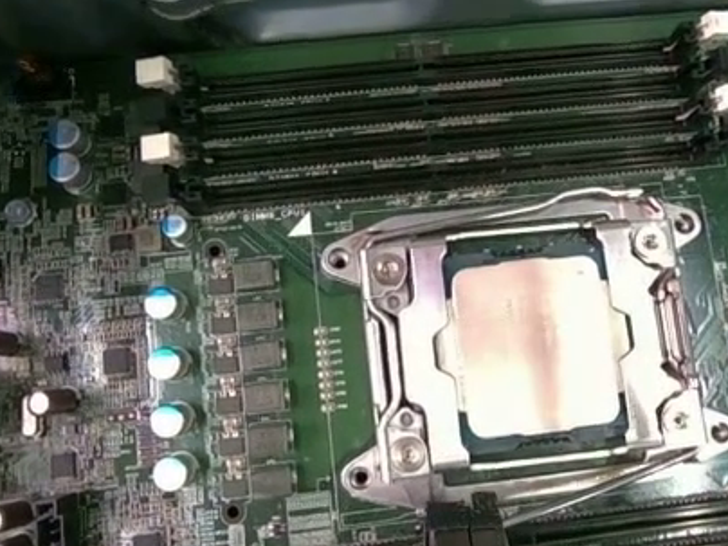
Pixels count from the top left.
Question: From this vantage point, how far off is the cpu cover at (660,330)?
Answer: 0.179m.

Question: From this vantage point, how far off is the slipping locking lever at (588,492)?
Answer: 0.177m.

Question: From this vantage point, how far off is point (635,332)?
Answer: 0.178m.

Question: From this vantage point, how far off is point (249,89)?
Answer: 0.193m.

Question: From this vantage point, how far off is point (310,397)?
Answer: 0.185m.

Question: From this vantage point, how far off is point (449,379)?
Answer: 0.178m.

